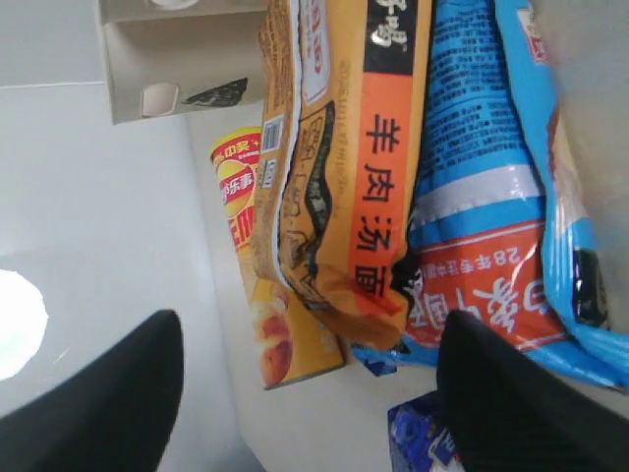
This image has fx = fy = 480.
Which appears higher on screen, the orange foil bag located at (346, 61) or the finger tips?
the orange foil bag located at (346, 61)
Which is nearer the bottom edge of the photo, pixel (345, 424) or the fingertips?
pixel (345, 424)
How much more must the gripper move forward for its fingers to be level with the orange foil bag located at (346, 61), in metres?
0.056 m
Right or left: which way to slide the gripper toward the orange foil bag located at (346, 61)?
right
